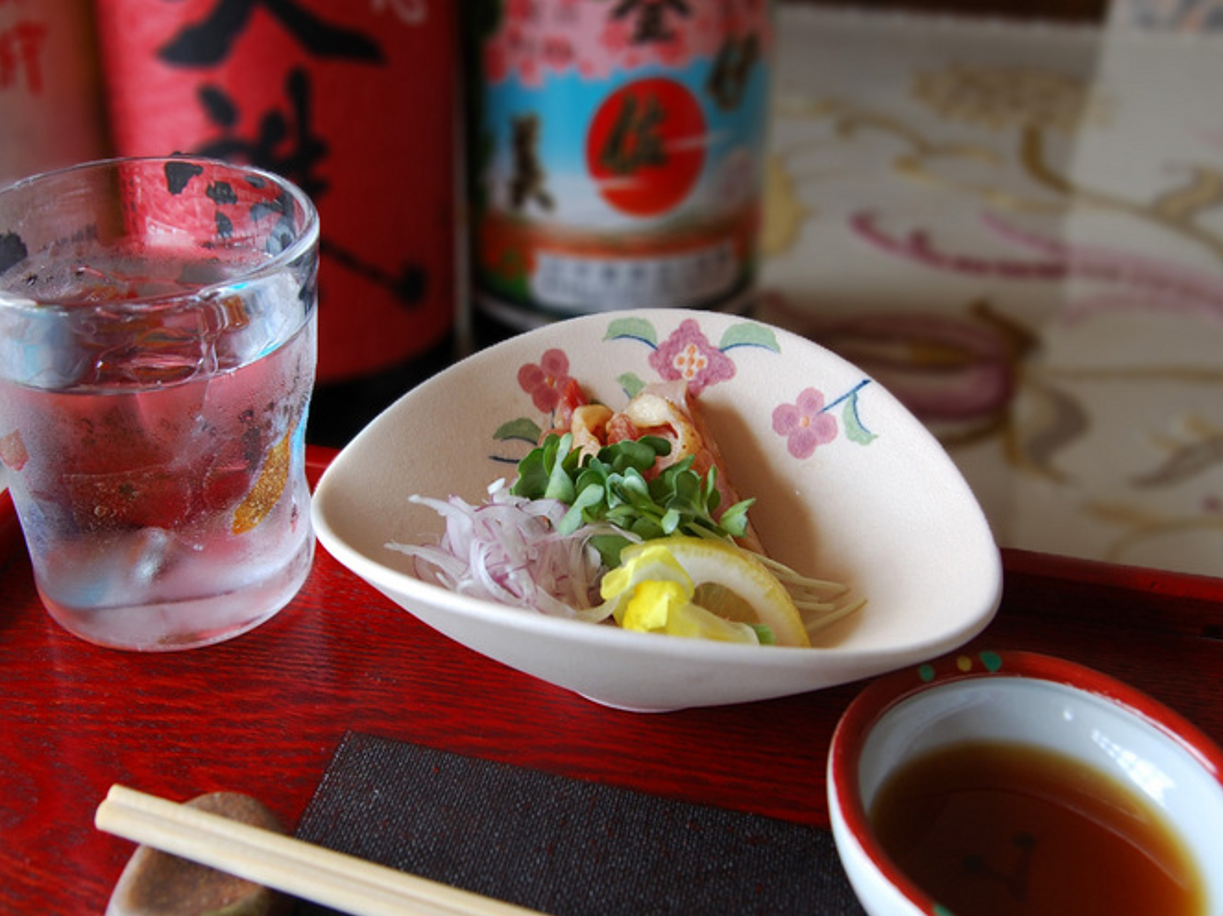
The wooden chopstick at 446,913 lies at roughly 33.7 cm from the camera.
